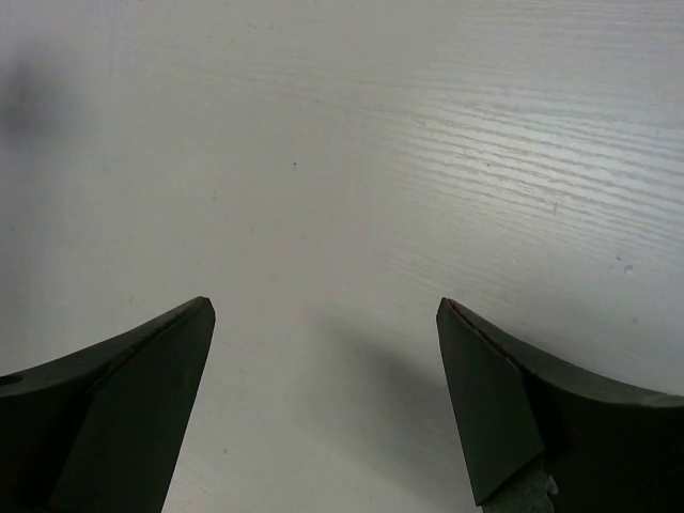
- distance from camera to point (620,222): 0.183m.
- depth separation point (563,409) to point (346,341): 0.182m.
- point (416,488) compared to point (169,238), nearer: Point (416,488).
